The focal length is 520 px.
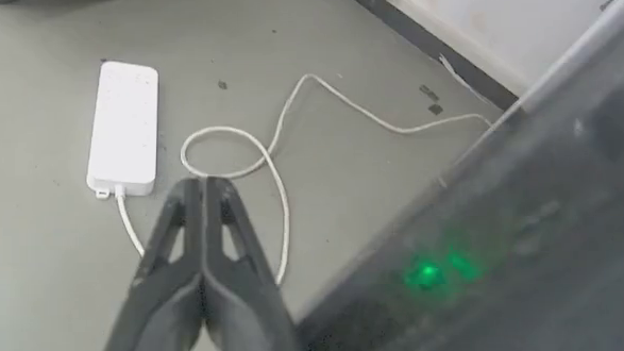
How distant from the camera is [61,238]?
629mm

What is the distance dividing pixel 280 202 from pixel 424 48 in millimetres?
609

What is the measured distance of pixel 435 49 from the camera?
120.2 cm

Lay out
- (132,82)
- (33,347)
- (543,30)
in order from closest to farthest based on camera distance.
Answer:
1. (33,347)
2. (132,82)
3. (543,30)

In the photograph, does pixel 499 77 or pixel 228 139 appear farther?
pixel 499 77

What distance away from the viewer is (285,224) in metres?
0.771

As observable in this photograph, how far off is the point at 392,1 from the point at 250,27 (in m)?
0.340

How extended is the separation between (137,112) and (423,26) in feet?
2.312

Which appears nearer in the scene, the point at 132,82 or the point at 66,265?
the point at 66,265

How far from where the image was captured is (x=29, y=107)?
0.731 metres

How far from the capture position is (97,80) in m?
0.817

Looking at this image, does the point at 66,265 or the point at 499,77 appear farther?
the point at 499,77

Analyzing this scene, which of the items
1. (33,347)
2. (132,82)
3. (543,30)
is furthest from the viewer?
(543,30)

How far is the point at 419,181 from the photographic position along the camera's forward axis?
0.941 metres

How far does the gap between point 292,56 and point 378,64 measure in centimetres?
19.5

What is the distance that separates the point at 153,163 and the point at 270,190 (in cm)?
18.5

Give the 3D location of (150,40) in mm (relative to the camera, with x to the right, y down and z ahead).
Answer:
(-297, -249, 925)

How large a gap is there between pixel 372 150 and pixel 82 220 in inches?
20.16

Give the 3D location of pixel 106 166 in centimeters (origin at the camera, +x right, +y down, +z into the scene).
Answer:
(-28.2, -1.1, 68.5)

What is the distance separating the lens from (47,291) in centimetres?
58.2

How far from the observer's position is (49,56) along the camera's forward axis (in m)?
0.810

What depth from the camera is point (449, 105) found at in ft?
3.661

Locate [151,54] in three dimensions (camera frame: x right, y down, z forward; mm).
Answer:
(-289, -218, 904)
